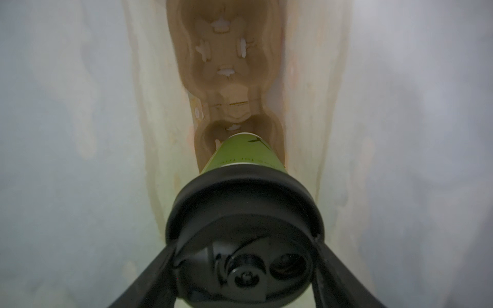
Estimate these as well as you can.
Which one is deeper in the image, the spot at pixel (270, 245) or the spot at pixel (399, 49)?
A. the spot at pixel (270, 245)
B. the spot at pixel (399, 49)
-> B
Find the depth of the spot at pixel (180, 205).
A. 4 cm
B. 15 cm
C. 7 cm
-> C
Relative to the camera, is the spot at pixel (211, 227) nearer than the spot at pixel (81, 103)?
A. No
B. Yes
-> B
The spot at pixel (250, 284) — depth?
A. 2 cm
B. 3 cm
C. 7 cm
-> C
Please give distance of the spot at pixel (180, 205) from the spot at pixel (211, 227).
A. 2 cm
B. 4 cm
C. 8 cm
D. 16 cm
-> A
How far does the spot at pixel (376, 154) lie from the point of view of this shot?
A. 5 cm
B. 11 cm
C. 23 cm
D. 2 cm
-> C
